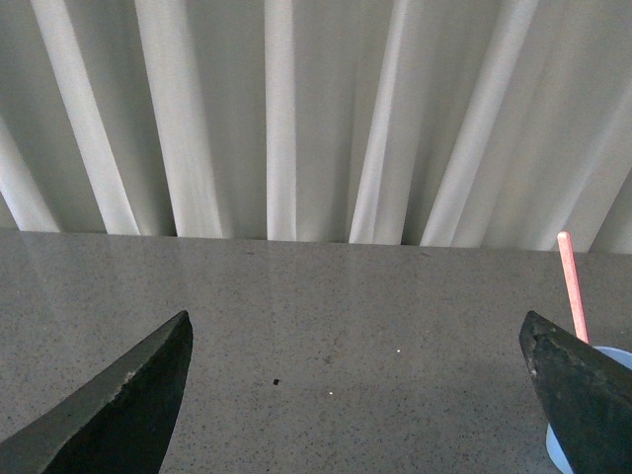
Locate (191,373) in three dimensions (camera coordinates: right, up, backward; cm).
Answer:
(-13.5, -14.2, -42.6)

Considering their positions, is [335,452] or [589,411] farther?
[335,452]

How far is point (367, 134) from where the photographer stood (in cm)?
55.7

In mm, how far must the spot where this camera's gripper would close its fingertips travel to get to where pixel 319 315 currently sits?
412

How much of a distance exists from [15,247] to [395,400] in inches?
25.14

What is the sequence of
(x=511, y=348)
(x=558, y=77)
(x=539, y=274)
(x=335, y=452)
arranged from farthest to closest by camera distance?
(x=539, y=274), (x=558, y=77), (x=511, y=348), (x=335, y=452)

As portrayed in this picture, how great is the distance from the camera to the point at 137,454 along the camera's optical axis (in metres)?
0.07

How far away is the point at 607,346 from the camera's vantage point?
18.69 inches

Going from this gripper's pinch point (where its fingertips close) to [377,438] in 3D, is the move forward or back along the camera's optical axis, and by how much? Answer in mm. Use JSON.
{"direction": "forward", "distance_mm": 263}

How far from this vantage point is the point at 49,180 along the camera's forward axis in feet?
2.10

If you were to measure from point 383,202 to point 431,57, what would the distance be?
210 millimetres

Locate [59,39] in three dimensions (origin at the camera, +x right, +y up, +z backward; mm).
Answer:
(-318, 254, -485)

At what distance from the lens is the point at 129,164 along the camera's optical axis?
59.2 centimetres

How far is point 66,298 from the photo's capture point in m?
0.53

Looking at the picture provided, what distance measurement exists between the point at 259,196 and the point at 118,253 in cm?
24.0

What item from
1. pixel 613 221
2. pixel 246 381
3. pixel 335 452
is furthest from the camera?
pixel 613 221

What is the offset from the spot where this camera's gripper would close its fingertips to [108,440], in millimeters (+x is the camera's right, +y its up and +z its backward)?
(-44, -12, 36)

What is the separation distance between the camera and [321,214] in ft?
2.10

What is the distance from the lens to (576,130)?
0.55 meters

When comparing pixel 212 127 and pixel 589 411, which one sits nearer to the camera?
pixel 589 411

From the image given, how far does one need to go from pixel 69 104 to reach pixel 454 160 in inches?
21.48

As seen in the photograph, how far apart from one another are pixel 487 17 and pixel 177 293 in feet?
1.74

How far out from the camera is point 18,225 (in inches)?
26.47

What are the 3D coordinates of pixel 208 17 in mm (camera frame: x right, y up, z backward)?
(-132, 279, -484)

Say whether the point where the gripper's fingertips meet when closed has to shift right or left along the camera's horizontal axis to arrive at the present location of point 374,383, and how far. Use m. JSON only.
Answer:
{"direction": "right", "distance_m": 0.054}

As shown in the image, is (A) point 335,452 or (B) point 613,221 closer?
(A) point 335,452

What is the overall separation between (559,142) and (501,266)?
197mm
